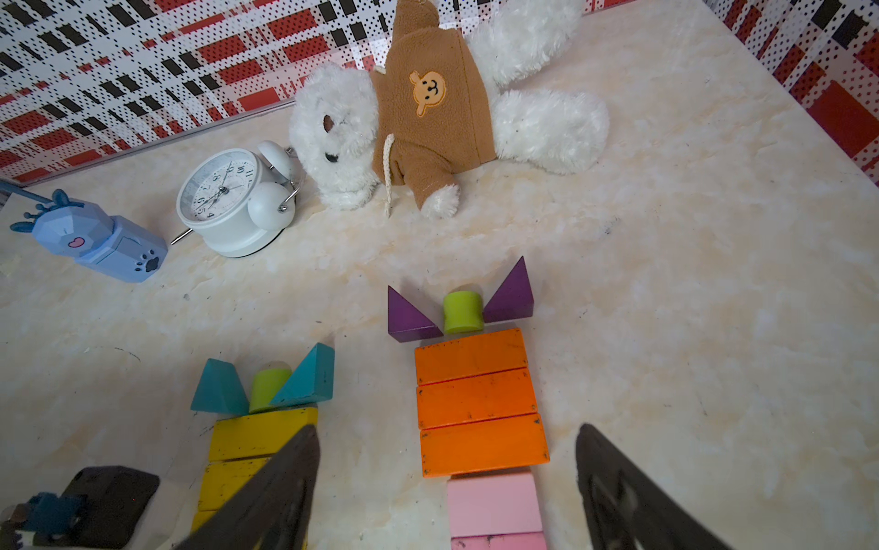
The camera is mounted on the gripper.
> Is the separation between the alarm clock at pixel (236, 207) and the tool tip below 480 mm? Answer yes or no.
yes
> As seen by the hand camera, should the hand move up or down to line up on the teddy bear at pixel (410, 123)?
up
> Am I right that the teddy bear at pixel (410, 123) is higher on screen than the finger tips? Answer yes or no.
yes
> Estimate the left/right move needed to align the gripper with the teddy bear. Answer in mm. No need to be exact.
left by 32
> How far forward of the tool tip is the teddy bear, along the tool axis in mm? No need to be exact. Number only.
258
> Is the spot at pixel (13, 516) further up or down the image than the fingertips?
down
